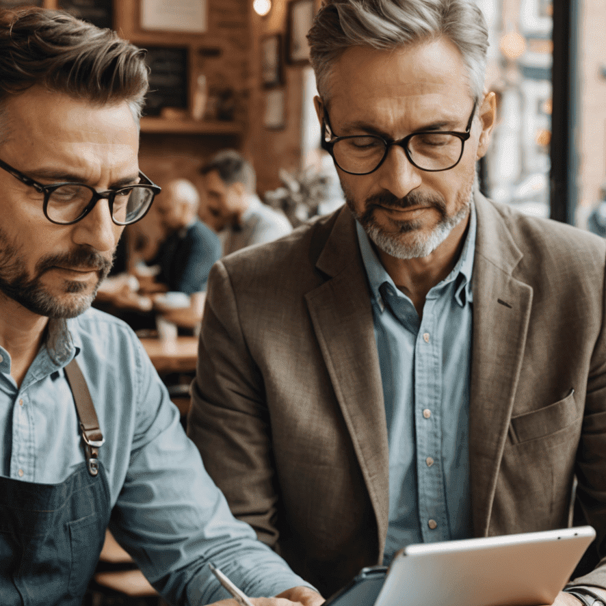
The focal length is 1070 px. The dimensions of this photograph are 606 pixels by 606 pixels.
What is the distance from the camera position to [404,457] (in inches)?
69.4

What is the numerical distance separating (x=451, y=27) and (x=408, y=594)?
950 mm

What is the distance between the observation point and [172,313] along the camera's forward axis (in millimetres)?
5052

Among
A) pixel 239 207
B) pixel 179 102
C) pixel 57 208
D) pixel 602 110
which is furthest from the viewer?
pixel 179 102

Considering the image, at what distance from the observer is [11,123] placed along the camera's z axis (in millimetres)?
1377

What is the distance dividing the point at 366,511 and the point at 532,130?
3.74 metres

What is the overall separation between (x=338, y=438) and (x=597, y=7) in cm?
355

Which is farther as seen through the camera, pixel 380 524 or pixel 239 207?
pixel 239 207

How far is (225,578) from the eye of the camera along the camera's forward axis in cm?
120

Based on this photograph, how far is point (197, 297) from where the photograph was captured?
507cm

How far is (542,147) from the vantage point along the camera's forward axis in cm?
509

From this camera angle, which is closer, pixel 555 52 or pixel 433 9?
pixel 433 9

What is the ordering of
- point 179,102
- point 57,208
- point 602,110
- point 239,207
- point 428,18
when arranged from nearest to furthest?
point 57,208 < point 428,18 < point 602,110 < point 239,207 < point 179,102

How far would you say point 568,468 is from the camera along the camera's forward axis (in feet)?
5.78

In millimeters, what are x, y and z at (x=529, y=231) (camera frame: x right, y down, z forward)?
(389, -123, 1886)

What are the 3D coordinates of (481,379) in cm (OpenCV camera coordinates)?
(29, 12, 175)

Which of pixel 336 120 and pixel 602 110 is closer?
pixel 336 120

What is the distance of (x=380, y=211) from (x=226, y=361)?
1.22ft

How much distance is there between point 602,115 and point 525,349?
322 cm

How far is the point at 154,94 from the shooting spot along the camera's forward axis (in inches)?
282

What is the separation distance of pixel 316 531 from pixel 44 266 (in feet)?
2.18

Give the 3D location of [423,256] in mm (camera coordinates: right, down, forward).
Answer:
(194, -75, 1760)

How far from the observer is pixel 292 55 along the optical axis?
691 centimetres
